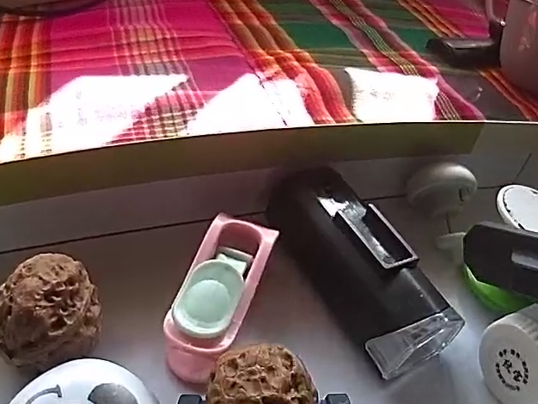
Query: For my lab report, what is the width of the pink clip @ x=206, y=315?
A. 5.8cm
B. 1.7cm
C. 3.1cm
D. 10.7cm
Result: B. 1.7cm
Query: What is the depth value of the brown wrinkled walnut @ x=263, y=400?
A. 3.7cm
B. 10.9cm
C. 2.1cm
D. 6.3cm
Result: B. 10.9cm
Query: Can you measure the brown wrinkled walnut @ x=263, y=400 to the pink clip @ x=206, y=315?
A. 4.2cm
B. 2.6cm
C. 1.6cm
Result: B. 2.6cm
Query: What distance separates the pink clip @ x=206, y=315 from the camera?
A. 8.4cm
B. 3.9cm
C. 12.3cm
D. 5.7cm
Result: C. 12.3cm
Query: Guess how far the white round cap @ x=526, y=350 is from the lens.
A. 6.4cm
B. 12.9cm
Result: B. 12.9cm
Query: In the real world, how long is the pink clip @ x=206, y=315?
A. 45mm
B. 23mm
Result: A. 45mm
